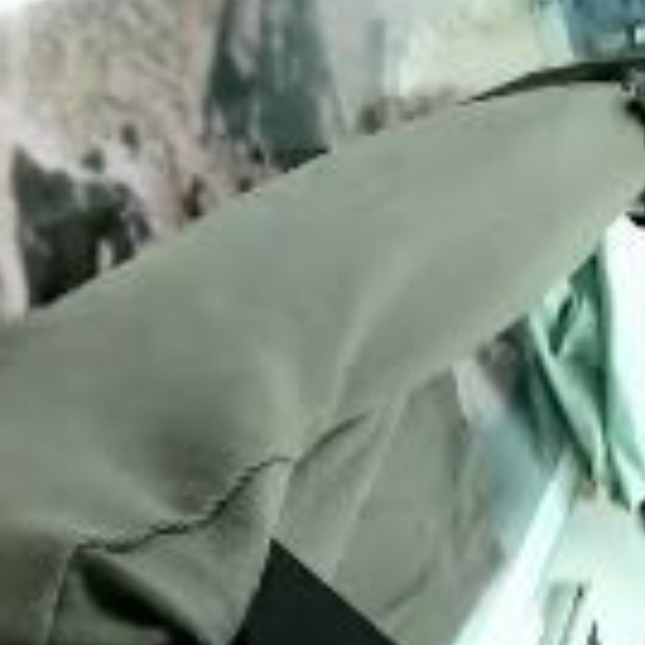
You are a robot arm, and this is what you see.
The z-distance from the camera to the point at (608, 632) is 102.5 cm.
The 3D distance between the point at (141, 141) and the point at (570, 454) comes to 60.4 cm.
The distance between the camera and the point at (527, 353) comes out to 93.1 cm.
